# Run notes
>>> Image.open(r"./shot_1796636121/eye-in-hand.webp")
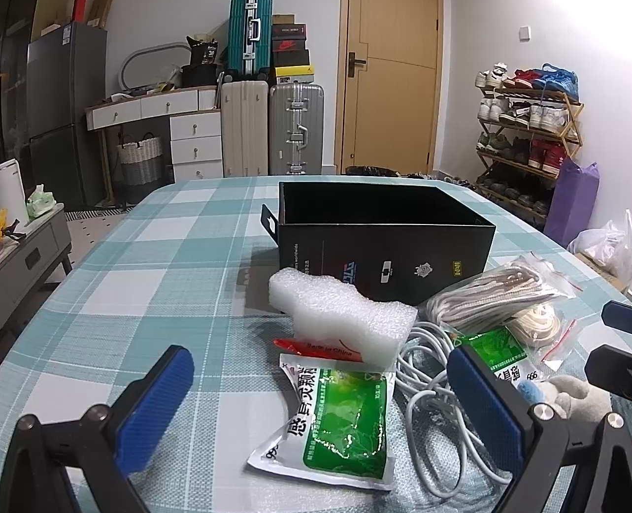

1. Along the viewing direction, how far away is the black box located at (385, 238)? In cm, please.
20.0
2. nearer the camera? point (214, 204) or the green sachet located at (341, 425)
green sachet located at (341, 425)
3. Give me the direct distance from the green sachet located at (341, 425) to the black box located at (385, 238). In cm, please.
12.2
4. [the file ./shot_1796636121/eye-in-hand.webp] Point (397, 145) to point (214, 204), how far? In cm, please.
233.8
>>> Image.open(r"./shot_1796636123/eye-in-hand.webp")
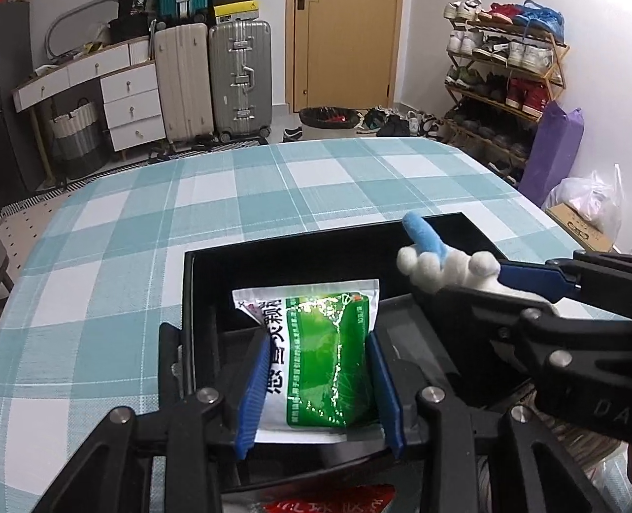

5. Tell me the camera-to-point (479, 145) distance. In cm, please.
145.1
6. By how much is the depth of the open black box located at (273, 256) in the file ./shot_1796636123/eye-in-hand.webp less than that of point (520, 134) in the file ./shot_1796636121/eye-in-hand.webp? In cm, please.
124.5
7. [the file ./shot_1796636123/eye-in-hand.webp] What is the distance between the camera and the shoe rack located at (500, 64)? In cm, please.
100.8
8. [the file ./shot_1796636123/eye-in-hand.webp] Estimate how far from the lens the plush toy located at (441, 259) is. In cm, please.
13.2
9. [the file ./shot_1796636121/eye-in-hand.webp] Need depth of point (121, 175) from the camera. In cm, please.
180.8
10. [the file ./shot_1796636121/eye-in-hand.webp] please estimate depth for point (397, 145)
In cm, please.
244.5
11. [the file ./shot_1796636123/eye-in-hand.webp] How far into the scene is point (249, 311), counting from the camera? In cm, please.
13.2
